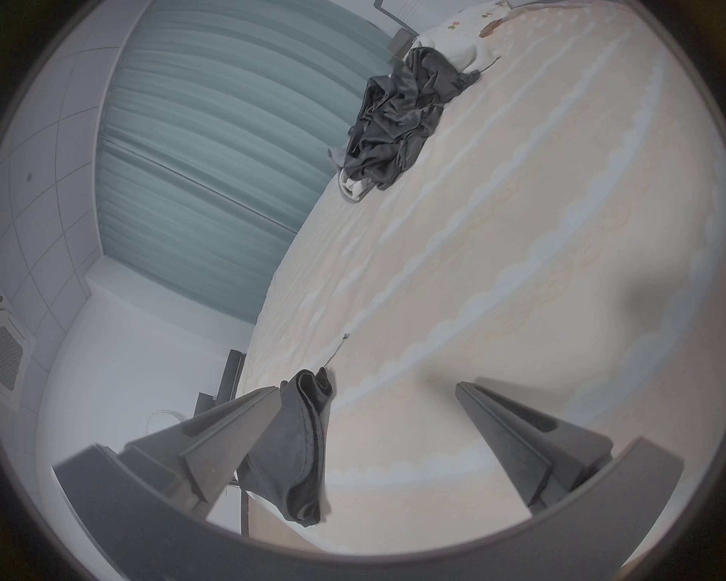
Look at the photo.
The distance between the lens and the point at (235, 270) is 191 cm.
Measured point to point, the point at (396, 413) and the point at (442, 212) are 18 cm apart.
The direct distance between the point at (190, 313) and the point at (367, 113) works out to 295 cm.
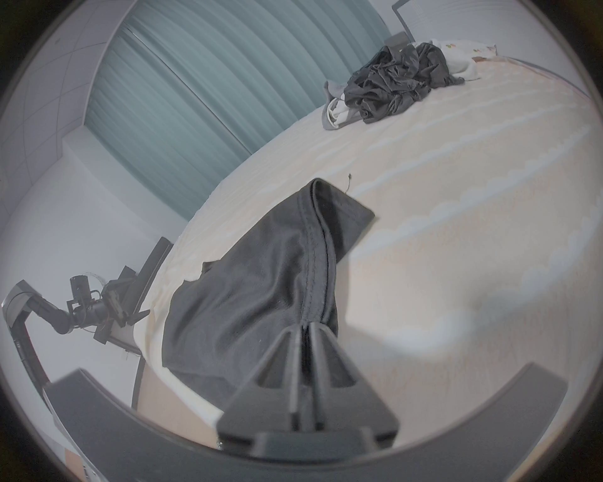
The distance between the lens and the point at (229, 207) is 48 cm.
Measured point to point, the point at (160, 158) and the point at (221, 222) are 211 cm apart.
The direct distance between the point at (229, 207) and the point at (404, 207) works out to 48 cm.
